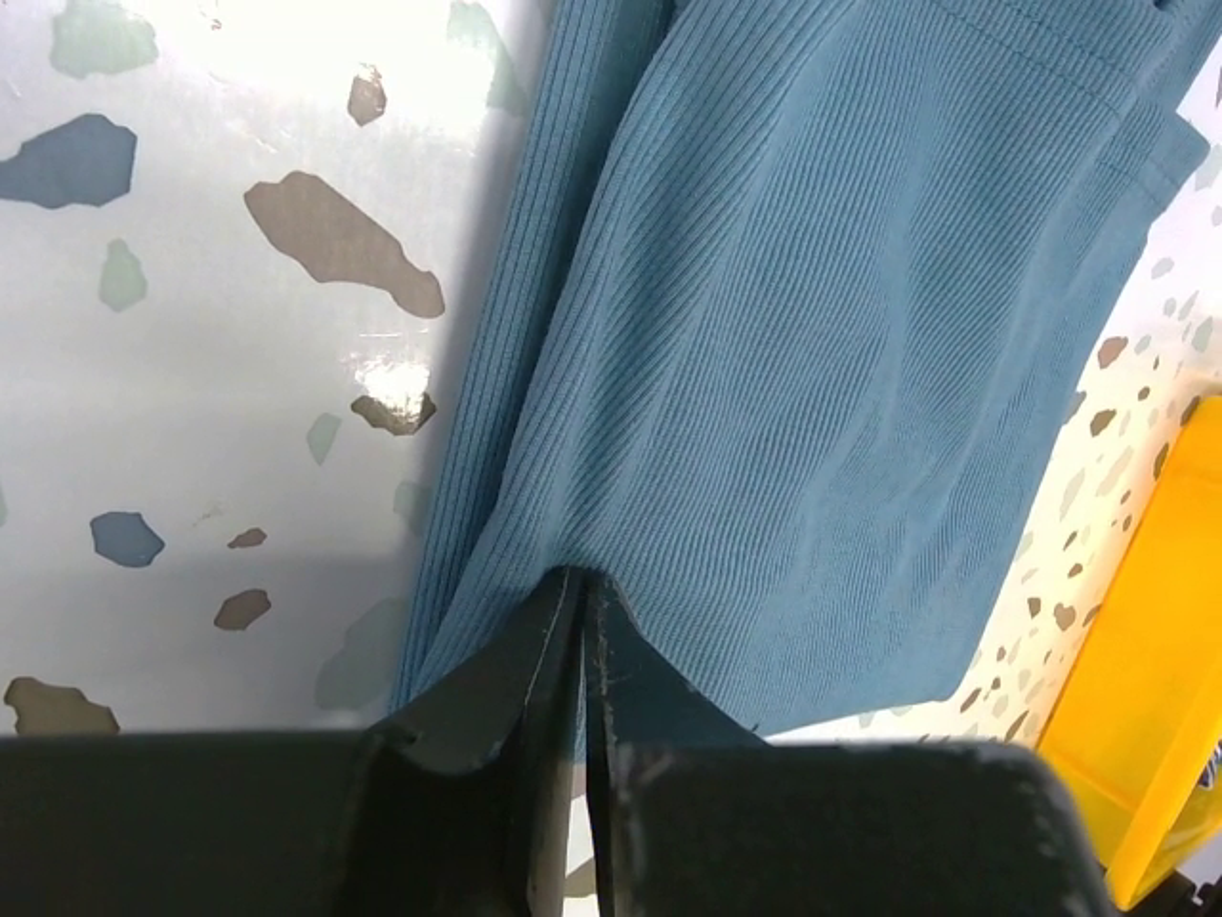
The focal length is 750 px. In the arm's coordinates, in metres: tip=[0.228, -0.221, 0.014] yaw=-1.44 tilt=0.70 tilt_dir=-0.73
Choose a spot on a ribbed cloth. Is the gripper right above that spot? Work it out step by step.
Ribbed cloth: at (821, 365)
Where the gripper would land: (572, 579)
Offset right in the image ≈ 0.062 m
Offset up in the image ≈ 0.036 m
Image right, in the arm's axes = (cos(yaw), sin(yaw)) = (cos(-1.44), sin(-1.44)) = (0.130, -0.991)
Image up, in the arm's axes = (-sin(yaw), cos(yaw)) = (0.991, 0.130)
Move = offset right · image right + offset up · image up = 0.062 · (0.130, -0.991) + 0.036 · (0.991, 0.130) = (0.044, -0.057) m
New position = tip + move = (0.228, -0.221) + (0.044, -0.057) = (0.272, -0.278) m
Length of the move = √(0.044² + (-0.057)²) = 0.072 m
Lined up (within 0.02 m)? 0.072 ≥ 0.02, so no
